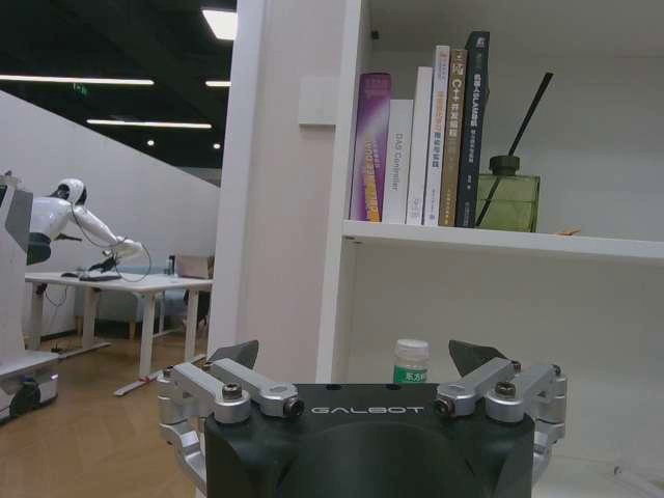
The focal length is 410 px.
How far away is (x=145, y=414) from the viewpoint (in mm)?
2387

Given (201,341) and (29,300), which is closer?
(29,300)

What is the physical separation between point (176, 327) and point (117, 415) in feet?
6.952

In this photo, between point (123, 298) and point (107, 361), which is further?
point (123, 298)

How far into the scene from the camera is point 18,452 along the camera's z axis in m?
1.890

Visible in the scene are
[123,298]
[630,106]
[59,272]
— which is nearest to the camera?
[630,106]

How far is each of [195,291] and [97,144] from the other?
6.634 ft

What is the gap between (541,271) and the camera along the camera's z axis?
26.65 inches

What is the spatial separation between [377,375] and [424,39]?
22.60 inches

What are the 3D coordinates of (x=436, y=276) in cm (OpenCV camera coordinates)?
(17.7, 3.8, 69.9)

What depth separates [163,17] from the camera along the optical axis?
16.266 feet

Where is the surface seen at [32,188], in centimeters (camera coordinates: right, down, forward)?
(-254.2, -56.2, 342.1)

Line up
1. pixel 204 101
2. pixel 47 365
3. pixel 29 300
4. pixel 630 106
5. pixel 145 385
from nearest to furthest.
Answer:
pixel 630 106 → pixel 47 365 → pixel 145 385 → pixel 29 300 → pixel 204 101

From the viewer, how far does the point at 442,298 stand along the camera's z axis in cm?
69.8

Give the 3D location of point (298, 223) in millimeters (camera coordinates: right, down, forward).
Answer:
(-63, -56, 743)

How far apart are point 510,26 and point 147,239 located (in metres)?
4.807

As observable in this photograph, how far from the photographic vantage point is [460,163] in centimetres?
51.8

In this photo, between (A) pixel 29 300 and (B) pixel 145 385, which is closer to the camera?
(B) pixel 145 385

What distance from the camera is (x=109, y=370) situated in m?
3.094

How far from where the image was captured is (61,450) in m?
1.929

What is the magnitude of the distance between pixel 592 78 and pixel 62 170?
423.1cm

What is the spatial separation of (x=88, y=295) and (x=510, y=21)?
3.788 meters

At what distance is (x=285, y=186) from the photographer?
748mm
